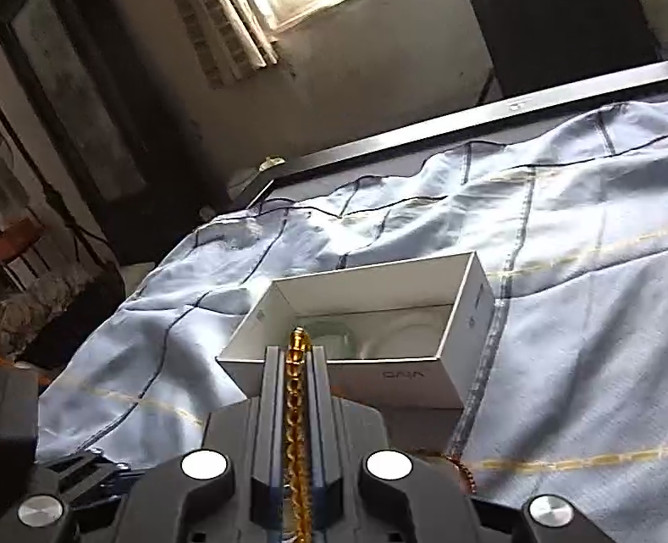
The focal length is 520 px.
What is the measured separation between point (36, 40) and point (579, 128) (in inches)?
75.75

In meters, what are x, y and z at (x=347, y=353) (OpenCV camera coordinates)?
(0.011, 0.062, 0.389)

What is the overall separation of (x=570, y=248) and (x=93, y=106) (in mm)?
1805

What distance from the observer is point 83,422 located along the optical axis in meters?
0.474

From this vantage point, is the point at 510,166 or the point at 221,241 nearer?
the point at 510,166

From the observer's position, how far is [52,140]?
75.27 inches

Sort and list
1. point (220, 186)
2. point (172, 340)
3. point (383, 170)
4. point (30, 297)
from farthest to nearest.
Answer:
1. point (30, 297)
2. point (220, 186)
3. point (383, 170)
4. point (172, 340)

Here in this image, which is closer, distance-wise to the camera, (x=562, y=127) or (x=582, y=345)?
(x=582, y=345)

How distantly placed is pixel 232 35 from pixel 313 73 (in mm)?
294

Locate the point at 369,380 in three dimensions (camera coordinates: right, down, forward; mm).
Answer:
(22, 67, 315)

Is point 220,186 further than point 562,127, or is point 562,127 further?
point 220,186

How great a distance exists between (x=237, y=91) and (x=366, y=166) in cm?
111.8

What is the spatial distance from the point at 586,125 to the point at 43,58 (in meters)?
1.929

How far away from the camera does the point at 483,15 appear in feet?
3.815

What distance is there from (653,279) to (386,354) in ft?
0.623

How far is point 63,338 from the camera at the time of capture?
5.118 feet

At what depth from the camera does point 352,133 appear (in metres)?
1.604

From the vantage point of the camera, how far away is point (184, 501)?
0.070 metres

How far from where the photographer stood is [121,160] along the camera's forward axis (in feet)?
5.910

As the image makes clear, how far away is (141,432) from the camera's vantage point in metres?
0.424

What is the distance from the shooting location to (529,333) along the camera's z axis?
12.51 inches

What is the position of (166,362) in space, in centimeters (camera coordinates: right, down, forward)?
(-16.4, 9.1, 49.2)

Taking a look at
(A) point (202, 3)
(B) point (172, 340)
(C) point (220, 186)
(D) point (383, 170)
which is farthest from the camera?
(C) point (220, 186)
